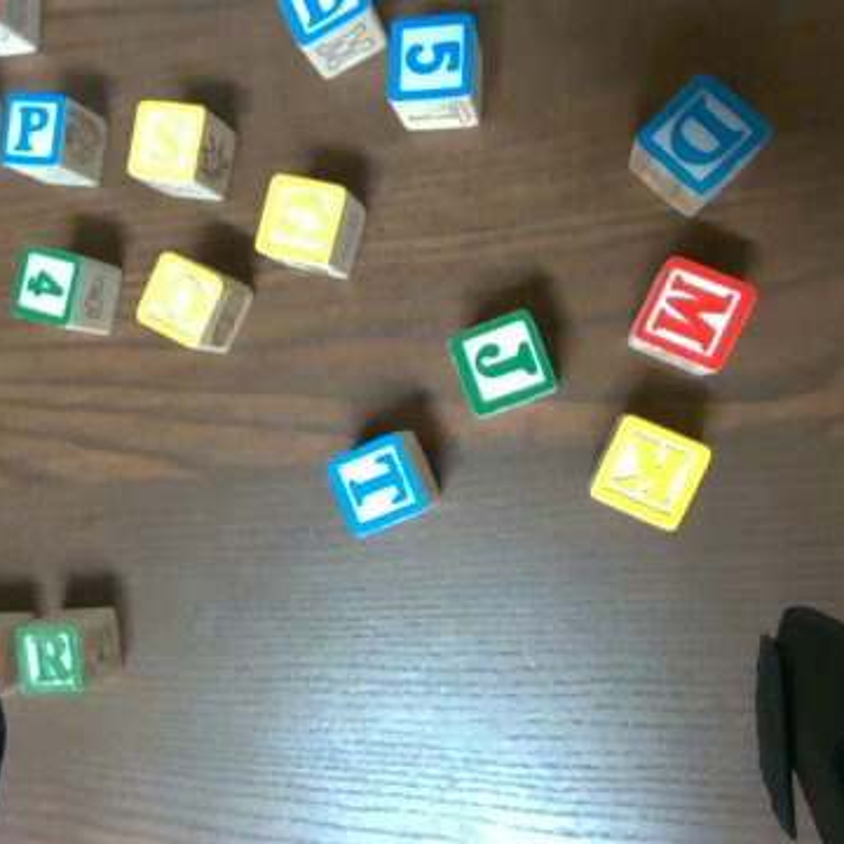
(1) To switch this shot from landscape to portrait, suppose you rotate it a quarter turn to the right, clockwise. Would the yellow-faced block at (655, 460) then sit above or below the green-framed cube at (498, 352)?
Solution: below
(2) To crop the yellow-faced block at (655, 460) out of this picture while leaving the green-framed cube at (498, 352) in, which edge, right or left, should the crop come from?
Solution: right
